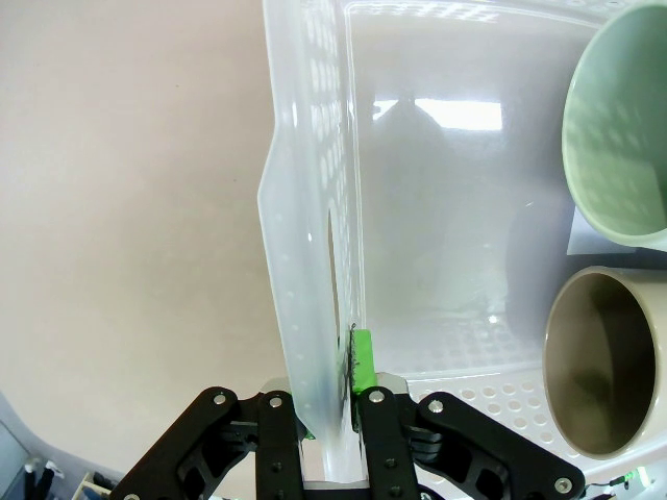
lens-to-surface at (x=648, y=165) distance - 15 cm
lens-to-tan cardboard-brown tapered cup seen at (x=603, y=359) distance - 19 cm
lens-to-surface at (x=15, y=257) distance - 21 cm
